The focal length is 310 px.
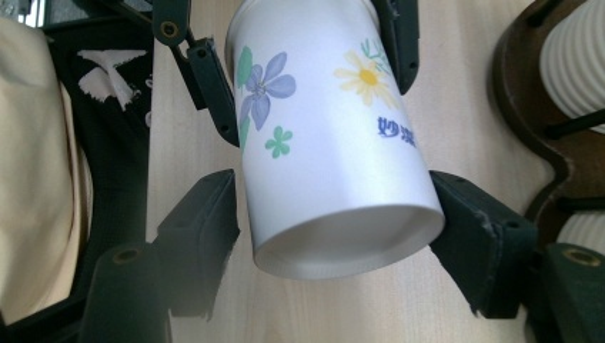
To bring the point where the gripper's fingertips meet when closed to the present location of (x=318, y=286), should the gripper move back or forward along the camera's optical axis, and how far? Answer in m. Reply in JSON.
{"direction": "forward", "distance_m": 0.055}

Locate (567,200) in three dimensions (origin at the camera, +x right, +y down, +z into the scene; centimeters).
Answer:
(13.1, 1.5, 15.1)

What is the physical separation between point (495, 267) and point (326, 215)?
0.038 metres

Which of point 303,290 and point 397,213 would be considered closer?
point 397,213

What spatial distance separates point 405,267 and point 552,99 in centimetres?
11.7

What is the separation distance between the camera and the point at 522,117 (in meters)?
0.163

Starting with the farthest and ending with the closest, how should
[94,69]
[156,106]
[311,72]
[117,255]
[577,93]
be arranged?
[94,69] → [156,106] → [577,93] → [311,72] → [117,255]

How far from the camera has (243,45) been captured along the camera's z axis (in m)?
0.101

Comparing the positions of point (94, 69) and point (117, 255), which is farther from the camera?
point (94, 69)

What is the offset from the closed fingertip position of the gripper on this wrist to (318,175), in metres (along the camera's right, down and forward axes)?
(-0.005, -0.006, -0.037)

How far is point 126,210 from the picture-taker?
25.2 centimetres

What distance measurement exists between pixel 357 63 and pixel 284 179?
0.039 m

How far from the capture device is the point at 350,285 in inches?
6.55

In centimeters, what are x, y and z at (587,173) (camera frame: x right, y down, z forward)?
(14.5, 0.1, 15.6)

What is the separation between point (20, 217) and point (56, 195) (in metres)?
0.024

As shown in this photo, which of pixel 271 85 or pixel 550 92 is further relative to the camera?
pixel 550 92

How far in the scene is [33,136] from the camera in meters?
0.223

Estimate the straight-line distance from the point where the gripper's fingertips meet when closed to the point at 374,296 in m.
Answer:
0.085

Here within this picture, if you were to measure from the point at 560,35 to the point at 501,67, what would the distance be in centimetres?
2.8

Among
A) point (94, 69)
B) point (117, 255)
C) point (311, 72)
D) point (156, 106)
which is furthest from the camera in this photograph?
point (94, 69)

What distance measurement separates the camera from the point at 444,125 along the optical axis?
17.7cm

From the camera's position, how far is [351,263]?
0.329ft

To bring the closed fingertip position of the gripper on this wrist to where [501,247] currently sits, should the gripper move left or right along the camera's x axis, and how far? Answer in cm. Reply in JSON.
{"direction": "right", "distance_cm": 3.3}

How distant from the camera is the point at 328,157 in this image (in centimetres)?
7.6

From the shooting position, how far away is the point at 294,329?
0.165 m

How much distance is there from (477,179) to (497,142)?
2.4cm

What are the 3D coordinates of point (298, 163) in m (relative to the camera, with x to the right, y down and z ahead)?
(-0.001, -0.002, 0.077)
